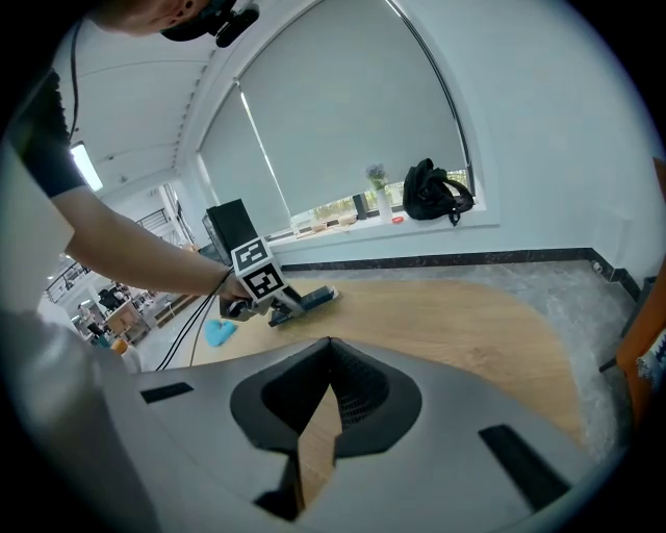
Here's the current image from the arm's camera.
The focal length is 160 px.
- Camera-wise, the point at [355, 185] or the point at [435, 153], which is closer?
- The point at [435, 153] is nearer the lens.
- What is the distance between the point at [338, 189] and the point at [435, 153], measured point to point (m)?
- 0.812 m
- Looking at this photo, what's the depth of the point at [434, 262] (m)?
- Estimated at 1.013 m.
